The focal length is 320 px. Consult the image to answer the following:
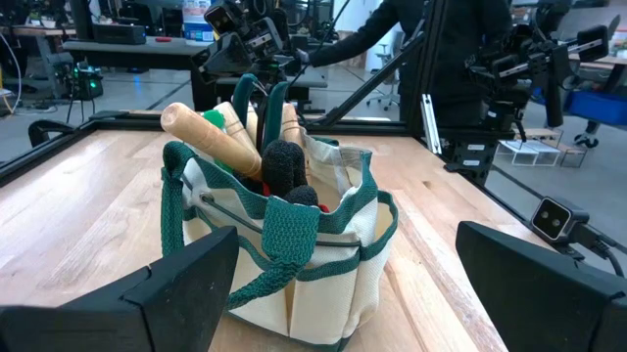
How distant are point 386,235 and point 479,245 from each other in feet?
0.38

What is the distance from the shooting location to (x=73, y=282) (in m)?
0.29

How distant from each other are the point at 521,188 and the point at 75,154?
2845 millimetres

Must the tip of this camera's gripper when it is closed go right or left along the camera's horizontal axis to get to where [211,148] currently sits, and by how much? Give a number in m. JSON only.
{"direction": "left", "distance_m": 0.064}

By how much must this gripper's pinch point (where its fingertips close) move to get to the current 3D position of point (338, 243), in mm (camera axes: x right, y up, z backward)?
(2, -16, -63)

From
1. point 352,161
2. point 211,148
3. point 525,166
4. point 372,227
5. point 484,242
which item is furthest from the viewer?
point 525,166

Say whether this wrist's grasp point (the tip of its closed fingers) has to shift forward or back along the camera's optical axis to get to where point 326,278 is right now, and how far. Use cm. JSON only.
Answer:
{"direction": "forward", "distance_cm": 7.5}

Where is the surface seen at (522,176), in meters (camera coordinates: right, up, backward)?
(1.788, 0.025, -2.723)

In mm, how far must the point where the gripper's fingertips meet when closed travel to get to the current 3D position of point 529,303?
55

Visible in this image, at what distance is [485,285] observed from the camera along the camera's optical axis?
91mm

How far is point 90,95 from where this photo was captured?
350.1cm

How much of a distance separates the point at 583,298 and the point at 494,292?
28mm

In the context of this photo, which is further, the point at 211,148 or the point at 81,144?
the point at 81,144

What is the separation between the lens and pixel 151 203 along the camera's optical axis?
42.1cm

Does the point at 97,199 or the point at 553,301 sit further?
the point at 97,199

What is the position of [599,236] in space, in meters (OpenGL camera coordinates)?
(0.322, -0.065, -0.356)

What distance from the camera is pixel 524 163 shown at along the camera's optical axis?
300.0cm

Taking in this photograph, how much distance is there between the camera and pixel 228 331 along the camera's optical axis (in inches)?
10.05

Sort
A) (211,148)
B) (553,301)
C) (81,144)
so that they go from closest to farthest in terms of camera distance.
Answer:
(553,301)
(211,148)
(81,144)

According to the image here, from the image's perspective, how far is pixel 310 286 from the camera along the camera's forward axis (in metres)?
0.19

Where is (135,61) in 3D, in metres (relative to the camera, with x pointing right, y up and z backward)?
(-0.547, 0.359, -0.954)

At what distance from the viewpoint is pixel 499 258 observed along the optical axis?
0.276 feet

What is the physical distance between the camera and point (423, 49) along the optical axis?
0.70 m

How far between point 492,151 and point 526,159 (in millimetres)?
2736

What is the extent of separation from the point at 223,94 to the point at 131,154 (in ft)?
1.67

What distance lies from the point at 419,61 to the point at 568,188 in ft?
8.67
